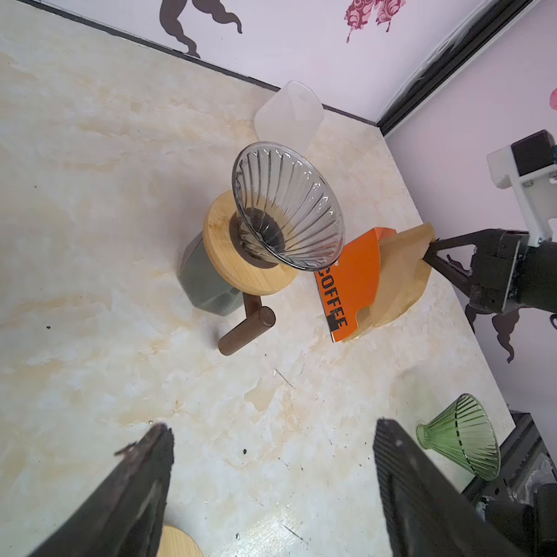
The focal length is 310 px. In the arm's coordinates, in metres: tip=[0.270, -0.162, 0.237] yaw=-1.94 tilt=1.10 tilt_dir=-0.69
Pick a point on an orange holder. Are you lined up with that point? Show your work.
Orange holder: at (350, 279)
Spot straight below the gripper: (129, 459)
Error right in the picture ≈ 0.230 m
Error up in the picture ≈ 0.195 m
Picture right, in the arm's axes = (cos(yaw), sin(yaw)) = (cos(-1.94), sin(-1.94)) = (-0.361, -0.933)
Picture up, in the arm's axes = (-sin(yaw), cos(yaw)) = (0.933, -0.361)
Move = error right · picture right + error up · picture up = 0.230 · (-0.361, -0.933) + 0.195 · (0.933, -0.361) = (0.099, -0.285) m
Goal = tip + move = (0.270, -0.162) + (0.099, -0.285) = (0.369, -0.447) m
Length of the move = √(0.099² + (-0.285)²) = 0.302 m
Lined up (within 0.02 m)? 0.302 ≥ 0.02, so no
